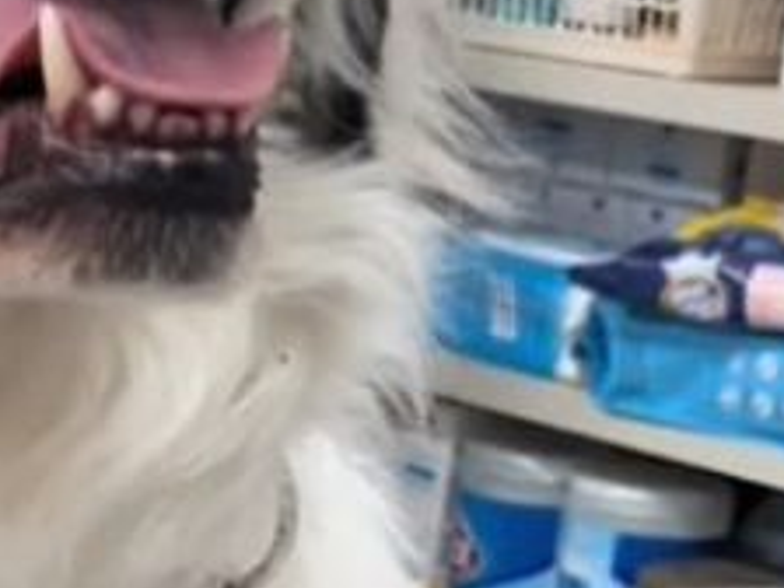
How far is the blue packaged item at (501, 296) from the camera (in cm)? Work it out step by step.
Endpoints: (433, 305), (588, 305)
Actual size ≈ 12.7 cm
Apparent size = 588 − 433 = 155 px
Focal length ≈ 3080 px
Distance from the camera = focal length × actual size / apparent size = 3080 × 12.7 / 155 = 252.4 cm
